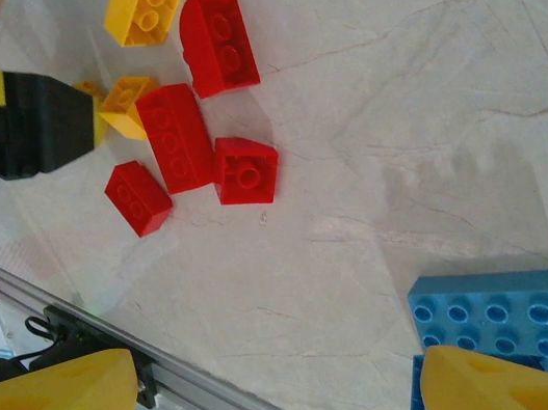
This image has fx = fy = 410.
Query: A hand sweeping in sideways from the right side of the frame would come level with which one first, the blue bricks near (489, 312) or the red bricks near (177, 136)?
A) the red bricks
B) the blue bricks
Result: B) the blue bricks
Query: Does the left side of the frame lie nearer to the blue bricks near (489, 312) than the right side does?
A) yes
B) no
Result: B) no
Query: Is more or less of the red bricks near (177, 136) found on the photo's right half than on its left half?
A) less
B) more
Result: A) less
